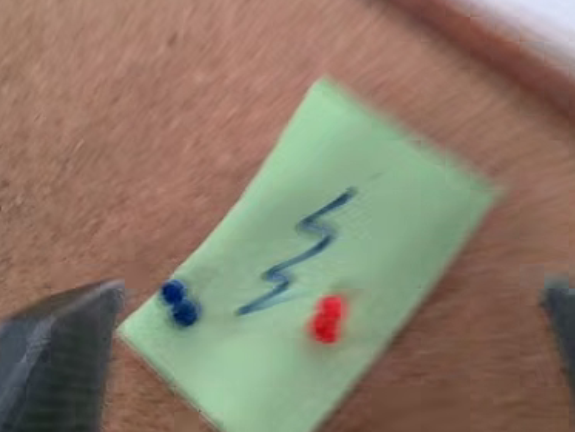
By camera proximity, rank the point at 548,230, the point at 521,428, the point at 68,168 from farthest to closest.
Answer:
the point at 68,168
the point at 548,230
the point at 521,428

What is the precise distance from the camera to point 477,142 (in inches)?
6.64

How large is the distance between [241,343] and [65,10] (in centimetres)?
14.2

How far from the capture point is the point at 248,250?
15.4 cm

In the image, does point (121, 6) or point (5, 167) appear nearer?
point (5, 167)

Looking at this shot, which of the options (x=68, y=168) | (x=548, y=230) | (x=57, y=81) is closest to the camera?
(x=548, y=230)

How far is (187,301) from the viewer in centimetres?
14.4

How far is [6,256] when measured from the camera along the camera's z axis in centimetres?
16.1

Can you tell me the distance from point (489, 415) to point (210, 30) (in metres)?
0.144

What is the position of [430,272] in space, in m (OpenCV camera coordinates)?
(0.034, 0.014, 0.146)

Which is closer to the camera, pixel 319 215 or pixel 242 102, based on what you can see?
pixel 319 215

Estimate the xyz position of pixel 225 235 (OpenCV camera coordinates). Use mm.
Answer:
(-16, 5, 158)

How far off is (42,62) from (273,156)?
0.090 meters

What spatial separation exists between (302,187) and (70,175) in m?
0.068

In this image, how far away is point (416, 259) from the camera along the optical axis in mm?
147

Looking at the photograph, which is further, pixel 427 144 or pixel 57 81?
pixel 57 81

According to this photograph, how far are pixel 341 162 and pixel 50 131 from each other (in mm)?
89

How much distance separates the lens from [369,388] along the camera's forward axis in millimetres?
134

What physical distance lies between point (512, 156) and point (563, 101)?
23 mm

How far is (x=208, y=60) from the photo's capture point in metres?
0.195

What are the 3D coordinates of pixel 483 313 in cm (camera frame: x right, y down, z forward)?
(4.5, 2.3, 14.1)

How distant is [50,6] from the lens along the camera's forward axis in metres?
0.217

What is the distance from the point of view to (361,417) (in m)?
0.130
